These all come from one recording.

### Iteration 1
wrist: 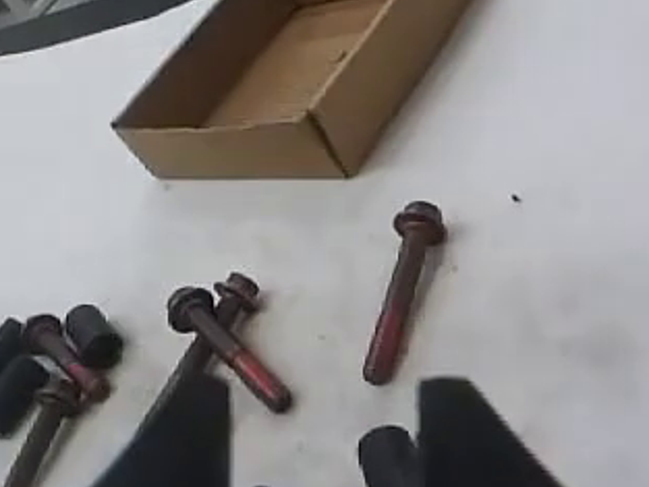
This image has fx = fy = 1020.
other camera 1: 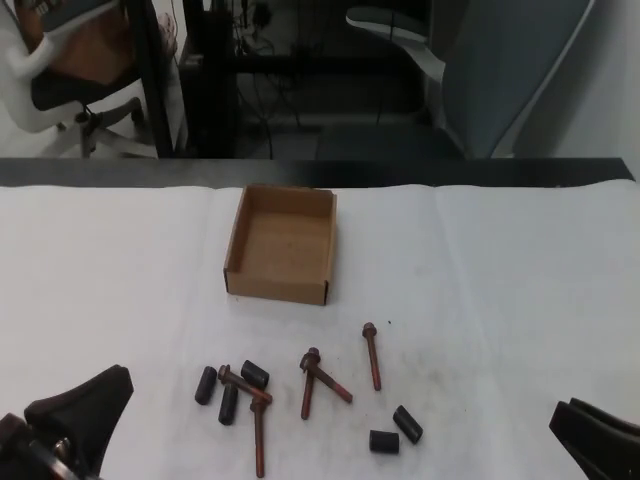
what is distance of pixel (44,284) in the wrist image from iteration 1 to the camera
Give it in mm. Approx. 534 mm

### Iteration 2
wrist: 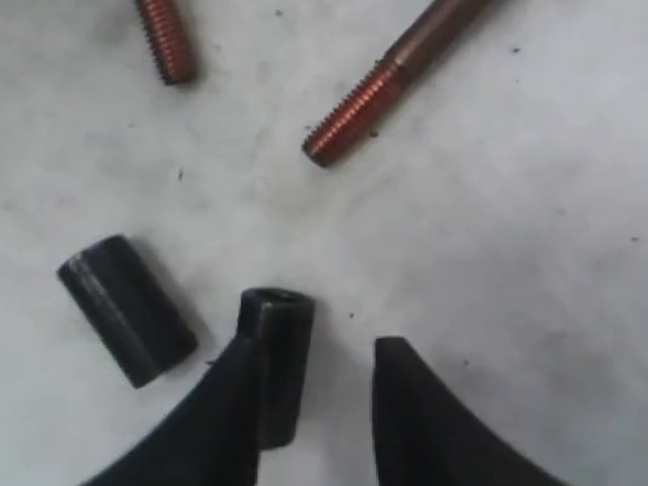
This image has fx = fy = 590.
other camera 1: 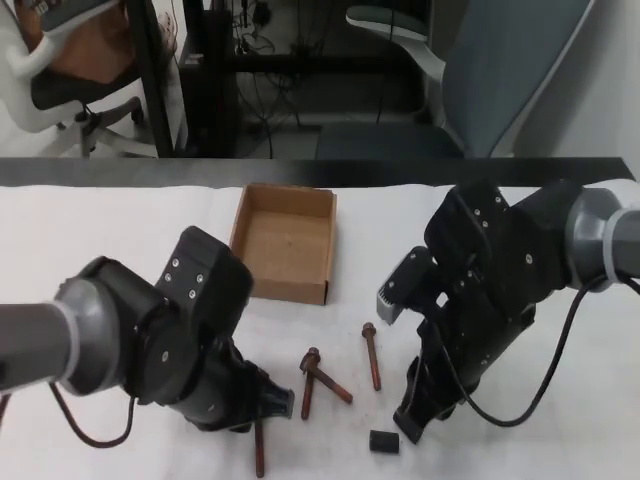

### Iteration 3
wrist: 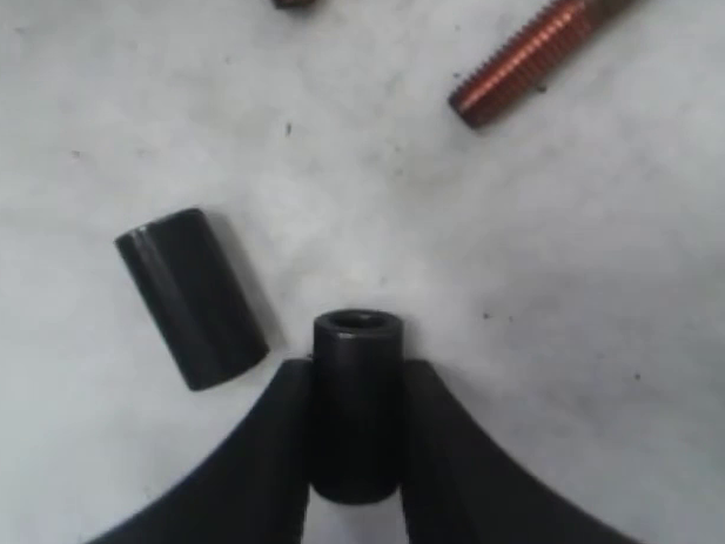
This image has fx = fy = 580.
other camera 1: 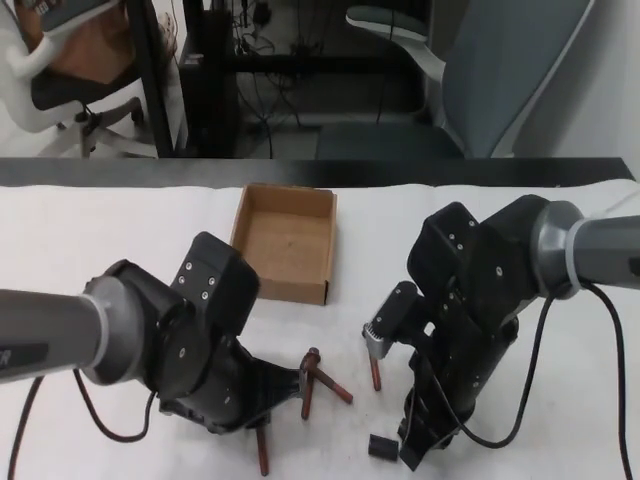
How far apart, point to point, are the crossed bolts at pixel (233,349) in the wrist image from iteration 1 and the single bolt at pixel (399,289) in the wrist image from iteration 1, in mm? Approx. 69 mm
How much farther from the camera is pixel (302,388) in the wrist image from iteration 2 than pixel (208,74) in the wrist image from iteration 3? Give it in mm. 30 mm
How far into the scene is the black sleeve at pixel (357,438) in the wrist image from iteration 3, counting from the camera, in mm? Approx. 106 mm
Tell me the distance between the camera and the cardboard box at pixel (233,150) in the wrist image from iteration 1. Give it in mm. Approx. 481 mm
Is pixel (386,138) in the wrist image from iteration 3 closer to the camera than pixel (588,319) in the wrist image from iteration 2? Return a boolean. True
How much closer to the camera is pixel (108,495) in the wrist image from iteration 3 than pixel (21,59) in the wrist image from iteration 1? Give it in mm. 708 mm
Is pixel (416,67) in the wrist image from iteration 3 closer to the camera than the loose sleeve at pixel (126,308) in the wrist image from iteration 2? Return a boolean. True
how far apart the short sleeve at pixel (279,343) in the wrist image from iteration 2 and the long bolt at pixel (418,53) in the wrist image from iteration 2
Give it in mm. Approx. 74 mm
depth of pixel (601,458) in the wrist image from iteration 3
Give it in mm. Approx. 122 mm
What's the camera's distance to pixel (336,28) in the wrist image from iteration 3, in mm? Approx. 109 mm
